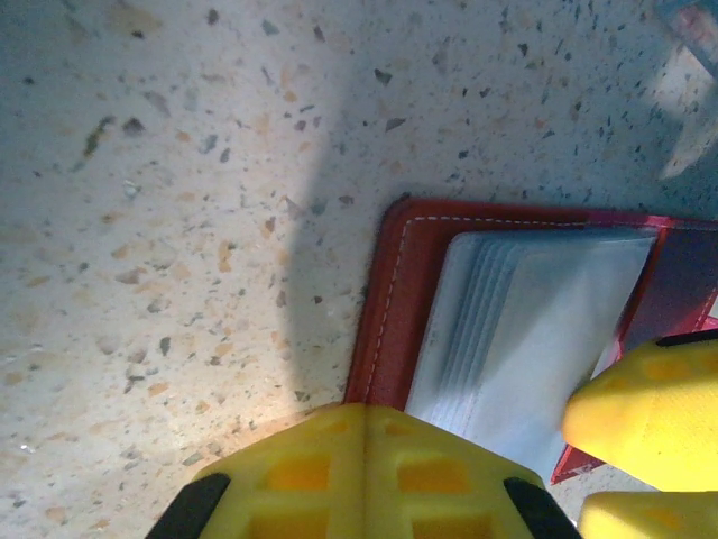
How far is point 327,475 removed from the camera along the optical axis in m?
0.069

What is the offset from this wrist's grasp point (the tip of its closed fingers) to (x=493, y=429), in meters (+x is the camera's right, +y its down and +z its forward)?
(0.032, 0.005, 0.014)

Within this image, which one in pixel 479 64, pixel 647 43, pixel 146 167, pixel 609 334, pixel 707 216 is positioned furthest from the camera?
pixel 707 216

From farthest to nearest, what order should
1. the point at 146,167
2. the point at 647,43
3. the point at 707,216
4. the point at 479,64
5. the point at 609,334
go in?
1. the point at 707,216
2. the point at 609,334
3. the point at 647,43
4. the point at 479,64
5. the point at 146,167

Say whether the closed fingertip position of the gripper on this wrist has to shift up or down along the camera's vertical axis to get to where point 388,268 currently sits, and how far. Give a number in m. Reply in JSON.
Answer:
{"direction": "up", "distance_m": 0.034}

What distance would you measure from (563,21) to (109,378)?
0.099 metres

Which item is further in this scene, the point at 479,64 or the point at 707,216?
the point at 707,216

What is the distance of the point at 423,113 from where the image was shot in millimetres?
73

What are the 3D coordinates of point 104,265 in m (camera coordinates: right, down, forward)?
(-0.033, 0.000, 0.057)

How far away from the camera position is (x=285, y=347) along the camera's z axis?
78mm

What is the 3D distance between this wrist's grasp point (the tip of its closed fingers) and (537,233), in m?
0.057

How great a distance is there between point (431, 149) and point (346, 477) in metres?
0.055

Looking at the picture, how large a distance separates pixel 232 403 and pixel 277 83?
0.053 metres

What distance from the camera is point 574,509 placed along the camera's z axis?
21.5 cm

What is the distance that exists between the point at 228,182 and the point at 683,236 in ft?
0.494

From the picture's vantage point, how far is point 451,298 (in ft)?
0.293

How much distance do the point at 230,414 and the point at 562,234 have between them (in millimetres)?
80

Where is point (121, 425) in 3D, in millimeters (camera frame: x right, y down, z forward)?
(-37, 24, 67)

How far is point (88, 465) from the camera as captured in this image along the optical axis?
0.067 meters

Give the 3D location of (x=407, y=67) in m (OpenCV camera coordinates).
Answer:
(0.008, -0.031, 0.068)

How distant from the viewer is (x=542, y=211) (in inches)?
3.89

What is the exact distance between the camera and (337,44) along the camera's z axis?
61 mm

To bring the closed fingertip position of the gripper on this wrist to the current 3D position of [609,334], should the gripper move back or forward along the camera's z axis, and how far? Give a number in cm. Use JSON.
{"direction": "forward", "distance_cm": 3.0}

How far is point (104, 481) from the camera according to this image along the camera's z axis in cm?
6.9

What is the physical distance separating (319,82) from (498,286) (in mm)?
52

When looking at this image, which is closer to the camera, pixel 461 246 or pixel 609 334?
pixel 461 246

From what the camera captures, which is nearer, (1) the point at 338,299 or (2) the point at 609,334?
(1) the point at 338,299
